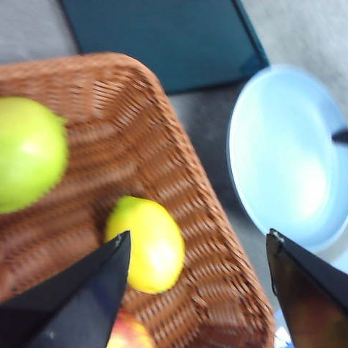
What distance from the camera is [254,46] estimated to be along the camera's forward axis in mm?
478

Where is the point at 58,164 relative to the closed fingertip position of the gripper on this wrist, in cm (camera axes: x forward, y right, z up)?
(11.3, -9.3, 3.4)

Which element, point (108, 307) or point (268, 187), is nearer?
point (108, 307)

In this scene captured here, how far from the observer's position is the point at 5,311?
0.220ft

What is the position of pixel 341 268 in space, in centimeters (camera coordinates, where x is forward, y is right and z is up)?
(42.6, 22.4, -12.7)

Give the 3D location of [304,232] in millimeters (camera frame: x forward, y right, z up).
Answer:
(385, 157, -70)

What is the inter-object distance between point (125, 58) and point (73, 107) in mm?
64

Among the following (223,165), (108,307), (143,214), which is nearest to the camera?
(108,307)

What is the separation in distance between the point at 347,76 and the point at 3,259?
1.951 feet

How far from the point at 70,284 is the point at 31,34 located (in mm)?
317

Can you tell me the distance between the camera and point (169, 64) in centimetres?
39.6

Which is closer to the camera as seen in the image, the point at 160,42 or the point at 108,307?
the point at 108,307

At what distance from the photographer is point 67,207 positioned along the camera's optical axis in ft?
0.940

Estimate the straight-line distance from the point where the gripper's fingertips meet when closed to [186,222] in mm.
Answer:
175

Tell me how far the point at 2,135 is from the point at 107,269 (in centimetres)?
14.7

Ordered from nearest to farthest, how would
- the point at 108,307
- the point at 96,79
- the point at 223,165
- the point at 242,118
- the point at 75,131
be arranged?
the point at 108,307 → the point at 96,79 → the point at 75,131 → the point at 242,118 → the point at 223,165

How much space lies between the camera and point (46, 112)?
243mm

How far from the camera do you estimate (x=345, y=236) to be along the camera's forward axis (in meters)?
0.444

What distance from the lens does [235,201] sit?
1.238ft

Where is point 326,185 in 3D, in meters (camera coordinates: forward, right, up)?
(0.420, 0.200, -0.015)

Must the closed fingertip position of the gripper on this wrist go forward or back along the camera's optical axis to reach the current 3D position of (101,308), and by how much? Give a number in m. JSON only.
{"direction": "back", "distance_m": 0.028}

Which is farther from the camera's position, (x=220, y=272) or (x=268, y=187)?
(x=268, y=187)

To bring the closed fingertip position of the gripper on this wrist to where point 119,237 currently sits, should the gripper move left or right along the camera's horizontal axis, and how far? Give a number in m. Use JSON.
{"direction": "left", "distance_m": 0.030}

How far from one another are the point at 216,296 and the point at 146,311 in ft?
0.213

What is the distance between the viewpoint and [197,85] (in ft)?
1.325

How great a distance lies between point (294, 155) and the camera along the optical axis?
1.353 feet

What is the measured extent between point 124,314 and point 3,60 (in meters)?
0.249
